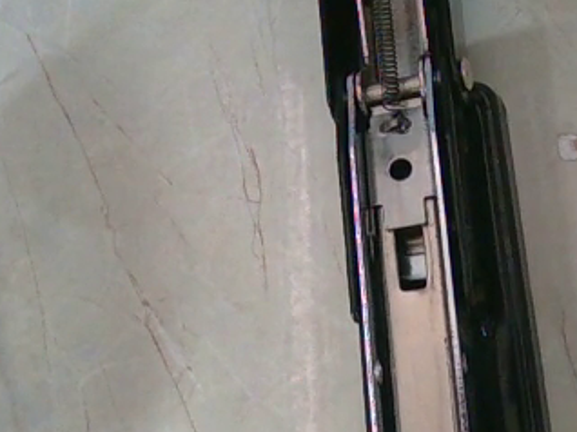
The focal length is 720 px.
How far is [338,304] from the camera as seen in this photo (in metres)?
0.15

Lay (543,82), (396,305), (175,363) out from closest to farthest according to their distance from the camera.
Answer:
(396,305)
(543,82)
(175,363)

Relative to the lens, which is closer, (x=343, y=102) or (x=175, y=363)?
(x=343, y=102)

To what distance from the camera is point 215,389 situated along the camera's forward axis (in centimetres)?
15.8

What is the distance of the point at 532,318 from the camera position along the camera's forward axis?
0.13 metres

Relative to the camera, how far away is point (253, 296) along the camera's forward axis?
0.16 metres

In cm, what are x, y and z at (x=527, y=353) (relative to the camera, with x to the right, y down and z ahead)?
(4.4, 2.5, 12.7)

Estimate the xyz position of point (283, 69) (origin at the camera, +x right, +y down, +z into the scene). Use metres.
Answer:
(0.000, -0.033, 0.167)

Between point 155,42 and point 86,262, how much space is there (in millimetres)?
56

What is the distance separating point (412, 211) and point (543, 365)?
0.04 m

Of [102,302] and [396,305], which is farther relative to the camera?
[102,302]

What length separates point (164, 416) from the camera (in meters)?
0.16

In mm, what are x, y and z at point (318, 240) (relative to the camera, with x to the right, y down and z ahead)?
(7, 5, 154)

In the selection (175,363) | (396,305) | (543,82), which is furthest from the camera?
(175,363)

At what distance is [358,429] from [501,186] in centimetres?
5.7

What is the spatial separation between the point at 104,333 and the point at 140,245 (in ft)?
0.07

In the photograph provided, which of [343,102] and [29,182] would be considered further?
[29,182]

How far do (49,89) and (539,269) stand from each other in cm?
13.2

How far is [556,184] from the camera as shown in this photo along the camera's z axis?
135 millimetres

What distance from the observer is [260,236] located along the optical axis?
0.16 m

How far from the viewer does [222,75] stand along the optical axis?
0.17 metres

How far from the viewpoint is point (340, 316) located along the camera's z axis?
0.488ft
